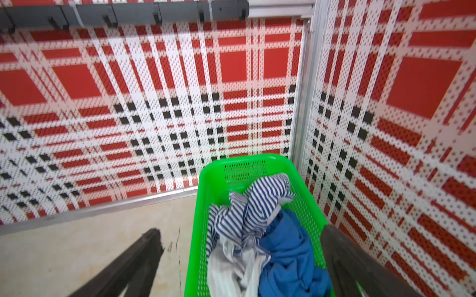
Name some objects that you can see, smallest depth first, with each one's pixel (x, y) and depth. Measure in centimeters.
1. blue cloth: [291, 271]; 27.9 cm
2. white cloth: [240, 278]; 28.4 cm
3. striped cloth: [244, 222]; 35.4 cm
4. green plastic basket: [216, 180]; 50.1 cm

